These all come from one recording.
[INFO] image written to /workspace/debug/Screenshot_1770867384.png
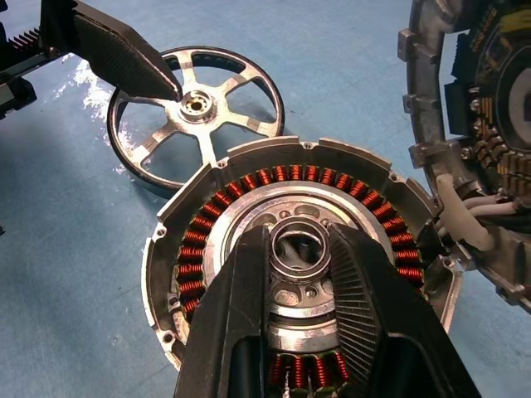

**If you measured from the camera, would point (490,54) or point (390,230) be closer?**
point (490,54)

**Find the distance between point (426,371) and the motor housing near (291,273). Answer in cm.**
around 4.6 cm

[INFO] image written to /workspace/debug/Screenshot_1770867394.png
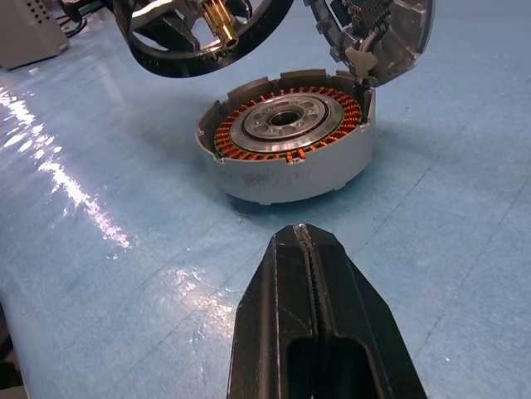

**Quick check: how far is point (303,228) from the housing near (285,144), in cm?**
around 7.2 cm

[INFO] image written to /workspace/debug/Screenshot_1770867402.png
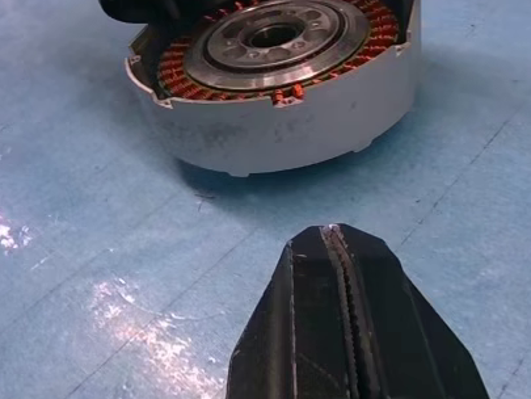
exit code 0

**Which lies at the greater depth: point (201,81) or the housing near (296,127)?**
point (201,81)

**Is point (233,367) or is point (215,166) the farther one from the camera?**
point (215,166)

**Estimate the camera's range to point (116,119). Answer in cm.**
around 20.8 cm

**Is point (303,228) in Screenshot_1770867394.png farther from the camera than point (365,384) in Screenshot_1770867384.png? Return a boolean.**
true

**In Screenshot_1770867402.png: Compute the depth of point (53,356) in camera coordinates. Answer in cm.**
around 13.3 cm

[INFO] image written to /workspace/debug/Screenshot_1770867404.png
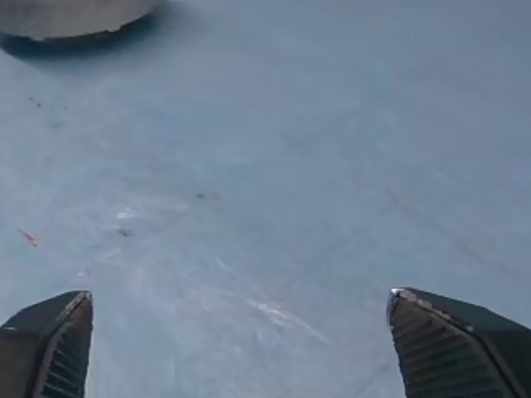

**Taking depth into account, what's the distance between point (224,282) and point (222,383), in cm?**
around 3.7 cm

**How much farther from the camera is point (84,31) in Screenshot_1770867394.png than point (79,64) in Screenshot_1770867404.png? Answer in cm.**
46.7 cm

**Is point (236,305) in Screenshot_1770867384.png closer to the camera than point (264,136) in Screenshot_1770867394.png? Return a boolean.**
true

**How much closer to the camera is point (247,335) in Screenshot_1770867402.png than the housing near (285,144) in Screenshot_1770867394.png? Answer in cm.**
8.4 cm

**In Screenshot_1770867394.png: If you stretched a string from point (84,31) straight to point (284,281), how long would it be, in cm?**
around 92.1 cm

